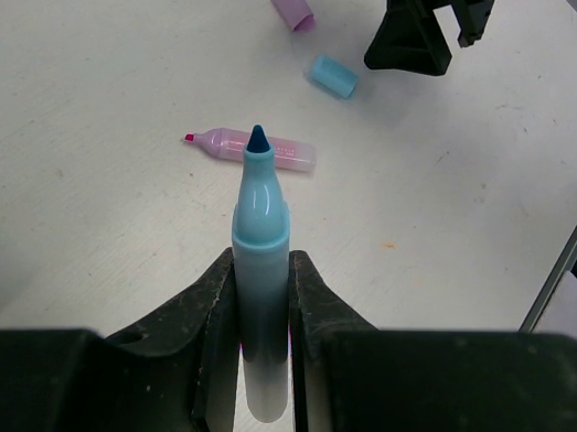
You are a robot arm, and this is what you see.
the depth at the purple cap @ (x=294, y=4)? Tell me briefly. Estimated at 37.8 cm.
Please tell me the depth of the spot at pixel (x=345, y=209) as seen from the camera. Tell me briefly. Roughly 36.1 cm from the viewpoint.
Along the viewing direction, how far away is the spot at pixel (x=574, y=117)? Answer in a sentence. I'd estimate 49.6 cm.
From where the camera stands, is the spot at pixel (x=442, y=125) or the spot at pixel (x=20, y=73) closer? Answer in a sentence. The spot at pixel (x=20, y=73) sits closer.
